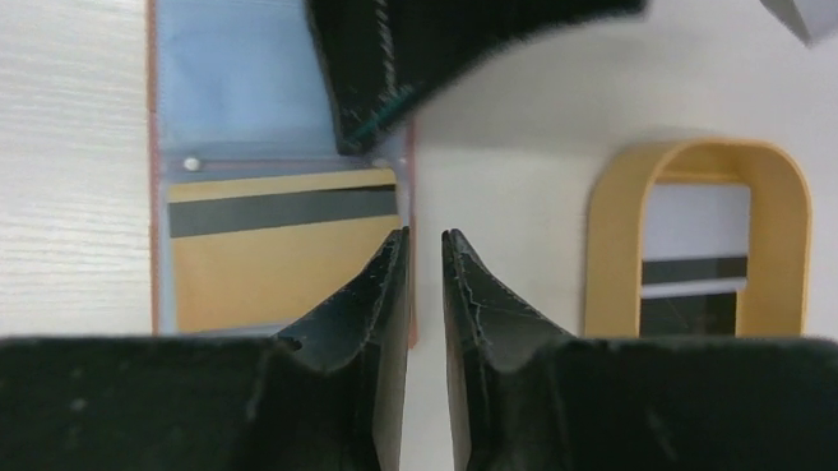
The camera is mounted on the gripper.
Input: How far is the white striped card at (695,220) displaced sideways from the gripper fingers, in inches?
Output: right: 5.2 inches
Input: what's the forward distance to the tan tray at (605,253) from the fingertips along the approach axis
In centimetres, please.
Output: 5.0 centimetres
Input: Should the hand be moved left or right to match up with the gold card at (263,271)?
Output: left
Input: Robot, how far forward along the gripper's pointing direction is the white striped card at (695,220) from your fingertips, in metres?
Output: 0.073 metres
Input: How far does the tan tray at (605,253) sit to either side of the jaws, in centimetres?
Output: right: 8.1 centimetres
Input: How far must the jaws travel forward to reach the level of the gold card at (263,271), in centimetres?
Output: 2.2 centimetres
